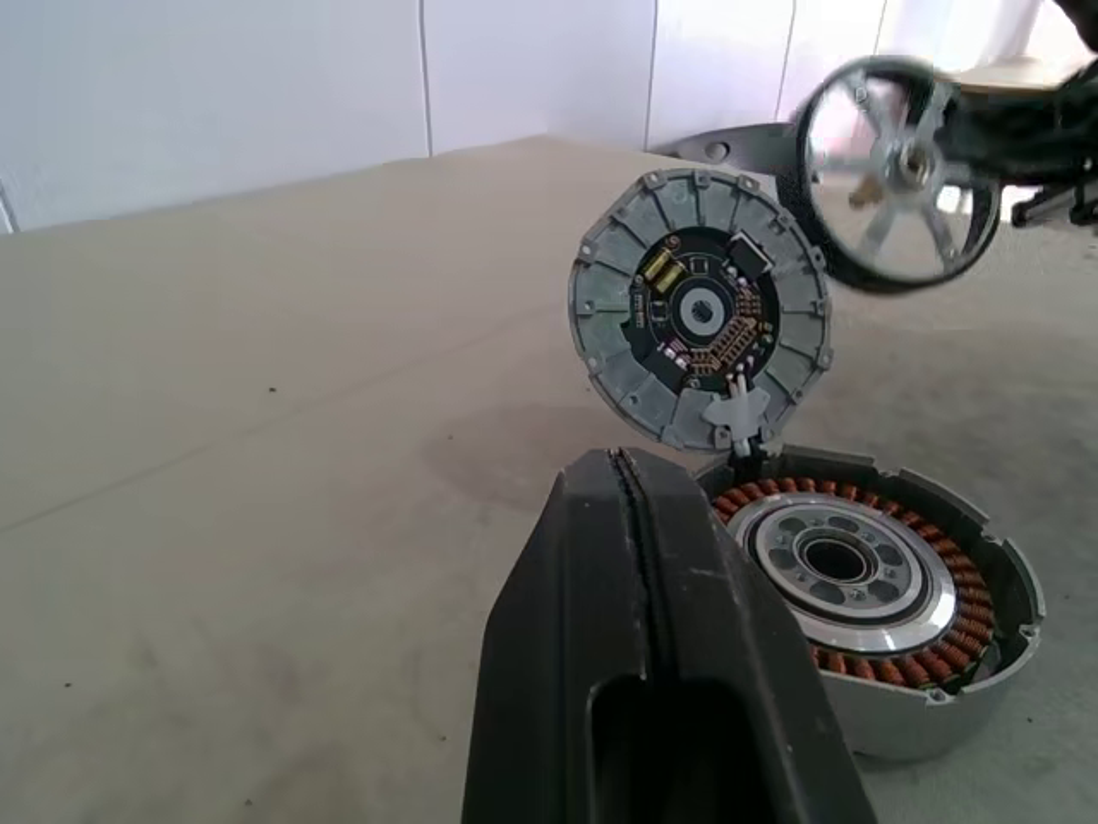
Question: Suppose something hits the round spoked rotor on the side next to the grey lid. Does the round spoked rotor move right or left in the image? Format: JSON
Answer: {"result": "right"}

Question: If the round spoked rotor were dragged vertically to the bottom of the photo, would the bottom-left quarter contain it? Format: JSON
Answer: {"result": "no"}

